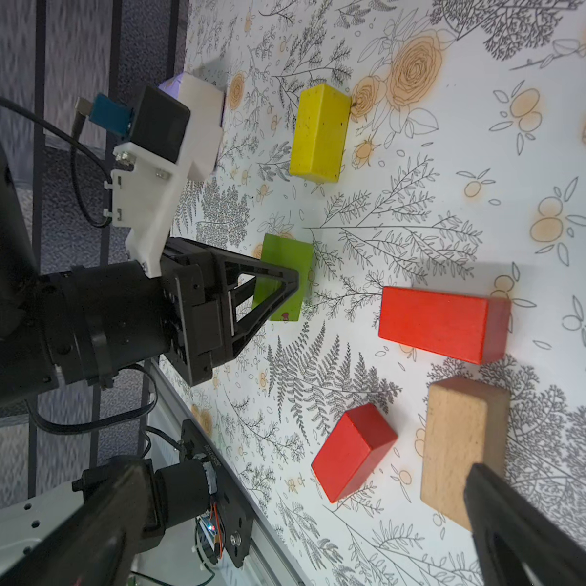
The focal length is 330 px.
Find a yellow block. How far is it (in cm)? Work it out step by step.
Pixel: (313, 157)
Opposite edges: (295, 129), (345, 137)
Size in the image = √((345 − 295)² + (137 − 129)²) = 51 px
Actual size ≈ 3.9 cm
Depth = focal length × actual size ÷ size in the image = 330 × 3.9 ÷ 51 = 25.2 cm
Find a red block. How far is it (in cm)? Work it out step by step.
Pixel: (362, 436)
Opposite edges: (323, 490), (379, 413)
Size in the image = √((379 − 323)² + (490 − 413)²) = 95 px
Actual size ≈ 6.4 cm
Depth = focal length × actual size ÷ size in the image = 330 × 6.4 ÷ 95 = 22.2 cm
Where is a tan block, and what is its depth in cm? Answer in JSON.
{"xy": [467, 411], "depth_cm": 15.5}
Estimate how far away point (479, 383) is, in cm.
17.3
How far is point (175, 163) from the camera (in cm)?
17.6
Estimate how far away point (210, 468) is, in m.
0.410
